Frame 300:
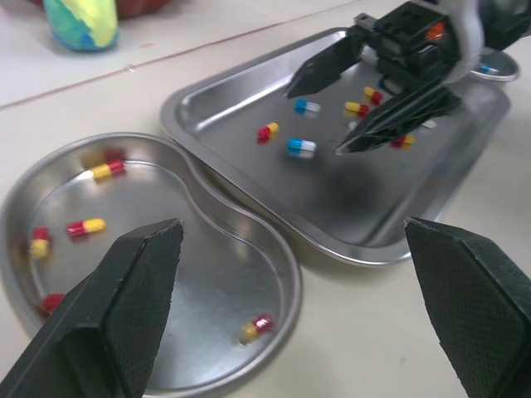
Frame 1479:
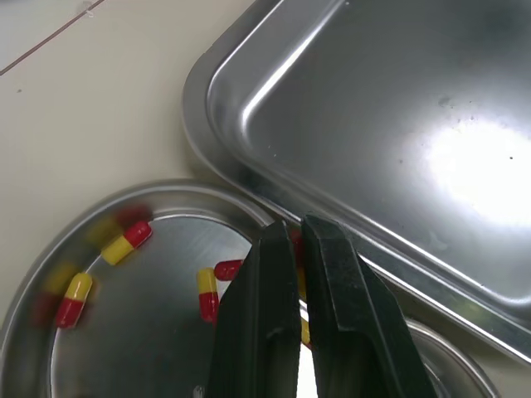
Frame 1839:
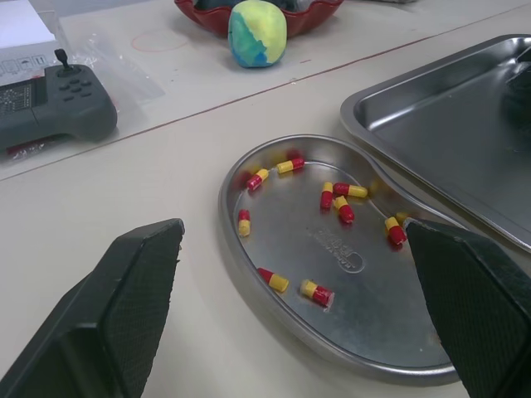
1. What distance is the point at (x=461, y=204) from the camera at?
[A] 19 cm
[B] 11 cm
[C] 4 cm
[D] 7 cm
A
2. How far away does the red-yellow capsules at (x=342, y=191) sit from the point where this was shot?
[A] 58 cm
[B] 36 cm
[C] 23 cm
C
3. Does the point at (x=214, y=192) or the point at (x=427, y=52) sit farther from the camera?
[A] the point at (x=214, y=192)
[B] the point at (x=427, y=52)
B
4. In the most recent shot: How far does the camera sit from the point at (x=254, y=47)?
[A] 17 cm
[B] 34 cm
B
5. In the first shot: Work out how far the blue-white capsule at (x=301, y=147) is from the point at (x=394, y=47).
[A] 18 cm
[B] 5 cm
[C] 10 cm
C
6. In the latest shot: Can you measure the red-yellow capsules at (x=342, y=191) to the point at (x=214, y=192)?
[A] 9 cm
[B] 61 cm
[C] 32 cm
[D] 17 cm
A
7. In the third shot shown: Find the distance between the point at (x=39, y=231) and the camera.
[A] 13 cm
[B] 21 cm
B
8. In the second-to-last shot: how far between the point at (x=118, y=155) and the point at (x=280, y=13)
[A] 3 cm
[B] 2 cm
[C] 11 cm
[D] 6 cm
C
